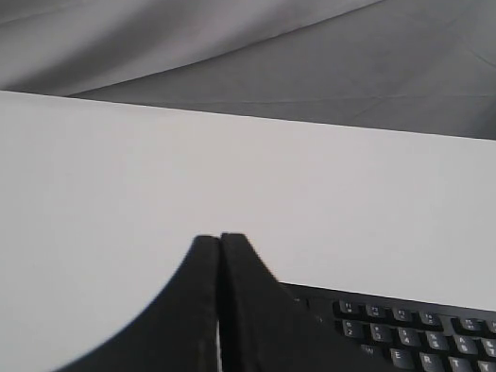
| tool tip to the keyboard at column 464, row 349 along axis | 145 mm |
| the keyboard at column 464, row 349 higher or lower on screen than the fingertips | lower |
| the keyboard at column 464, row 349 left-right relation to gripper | right |
